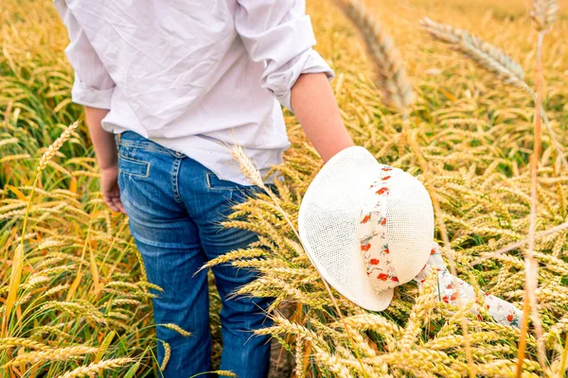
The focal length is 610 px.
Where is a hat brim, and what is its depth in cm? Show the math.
Location: (340, 226)
Edges: (336, 154), (349, 300)
Size in the image = sqrt((349 - 336)^2 + (300 - 154)^2) = 147 px
Real size: about 25.6 cm
Depth = focal length * real size / size in the image = 610 * 25.6 / 147 = 106.2 cm
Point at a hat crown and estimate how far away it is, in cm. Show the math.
Location: (395, 228)
Edges: (391, 287), (399, 169)
Size in the image = sqrt((399 - 391)^2 + (287 - 169)^2) = 118 px
Real size: about 20.2 cm
Depth = focal length * real size / size in the image = 610 * 20.2 / 118 = 104.4 cm
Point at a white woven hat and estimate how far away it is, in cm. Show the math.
Location: (366, 226)
Edges: (346, 148), (385, 307)
Size in the image = sqrt((385 - 346)^2 + (307 - 148)^2) = 164 px
Real size: about 28.5 cm
Depth = focal length * real size / size in the image = 610 * 28.5 / 164 = 106.0 cm
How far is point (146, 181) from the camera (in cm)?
129.7
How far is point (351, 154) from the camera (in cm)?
109.5
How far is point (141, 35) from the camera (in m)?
1.168
